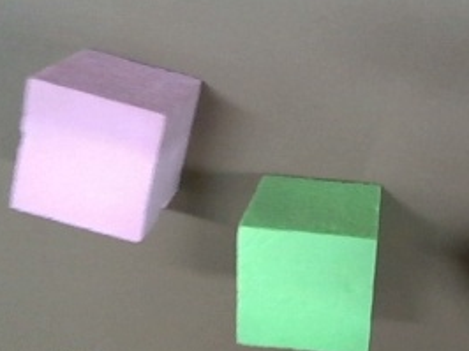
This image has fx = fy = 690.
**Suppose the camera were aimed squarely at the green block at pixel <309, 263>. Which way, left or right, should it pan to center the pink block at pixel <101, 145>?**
left

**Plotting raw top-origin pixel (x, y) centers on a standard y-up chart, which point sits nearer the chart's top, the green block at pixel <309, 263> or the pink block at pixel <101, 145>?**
the green block

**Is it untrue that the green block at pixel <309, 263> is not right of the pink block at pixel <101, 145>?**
yes

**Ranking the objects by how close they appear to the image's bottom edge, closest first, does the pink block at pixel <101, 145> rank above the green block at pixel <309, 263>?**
no

